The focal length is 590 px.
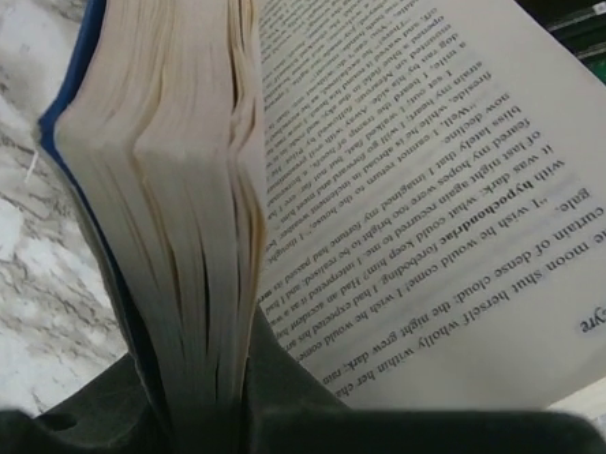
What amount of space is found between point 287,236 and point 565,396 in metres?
0.085

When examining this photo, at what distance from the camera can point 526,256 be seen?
14.9 cm

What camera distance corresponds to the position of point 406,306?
15.8cm

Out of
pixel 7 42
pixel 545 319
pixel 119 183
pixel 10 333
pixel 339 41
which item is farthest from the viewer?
pixel 10 333

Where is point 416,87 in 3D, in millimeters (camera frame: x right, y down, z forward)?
(33, -42, 181)

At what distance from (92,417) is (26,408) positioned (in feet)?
0.988

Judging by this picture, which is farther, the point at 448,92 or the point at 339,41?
the point at 339,41

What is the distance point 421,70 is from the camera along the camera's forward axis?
0.183m

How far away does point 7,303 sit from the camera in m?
0.305

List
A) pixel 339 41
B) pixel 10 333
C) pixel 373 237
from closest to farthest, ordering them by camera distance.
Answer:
pixel 373 237 → pixel 339 41 → pixel 10 333

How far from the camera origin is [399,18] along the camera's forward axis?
0.641 feet

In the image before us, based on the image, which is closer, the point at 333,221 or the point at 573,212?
the point at 573,212

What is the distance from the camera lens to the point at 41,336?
316 mm

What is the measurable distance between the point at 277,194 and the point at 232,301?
113mm

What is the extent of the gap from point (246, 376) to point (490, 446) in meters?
0.059

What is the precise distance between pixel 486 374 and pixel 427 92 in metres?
0.083

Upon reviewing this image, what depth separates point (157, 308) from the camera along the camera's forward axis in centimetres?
7.8

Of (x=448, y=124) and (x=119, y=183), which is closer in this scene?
(x=119, y=183)

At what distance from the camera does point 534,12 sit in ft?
0.740

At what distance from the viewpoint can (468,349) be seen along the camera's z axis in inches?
5.79

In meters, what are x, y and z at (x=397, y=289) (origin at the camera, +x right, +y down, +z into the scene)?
(0.025, 0.017, 0.160)

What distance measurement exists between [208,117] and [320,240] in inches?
4.09

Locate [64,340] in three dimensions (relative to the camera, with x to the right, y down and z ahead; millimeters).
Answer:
(-135, 64, 321)
